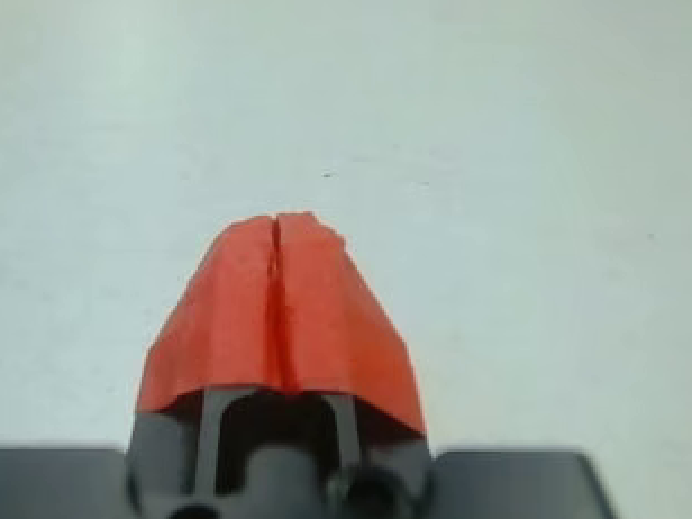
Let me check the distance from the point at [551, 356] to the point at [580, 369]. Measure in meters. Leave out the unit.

0.008

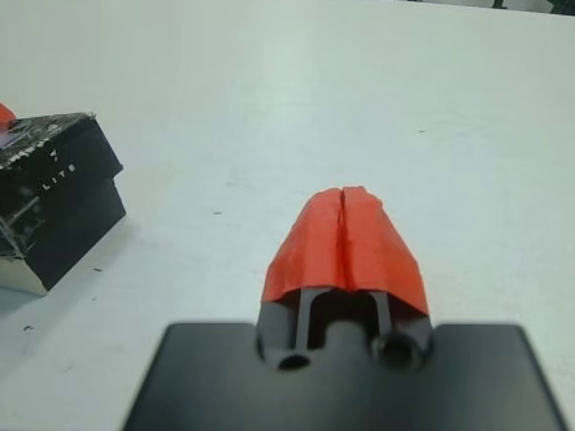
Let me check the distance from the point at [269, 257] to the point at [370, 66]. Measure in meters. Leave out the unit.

0.253

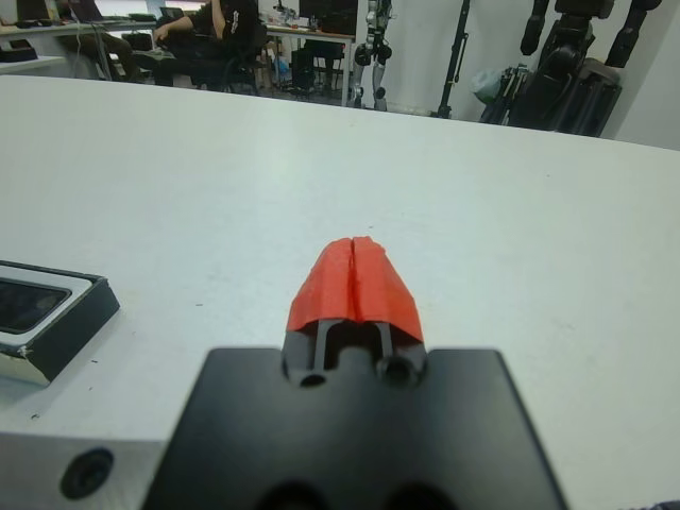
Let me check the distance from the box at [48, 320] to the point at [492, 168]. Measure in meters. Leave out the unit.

0.443

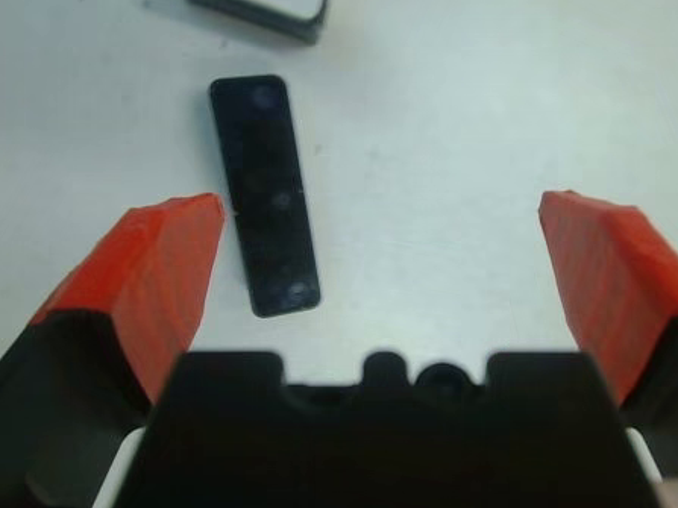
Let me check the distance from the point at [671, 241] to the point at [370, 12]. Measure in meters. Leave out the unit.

0.193

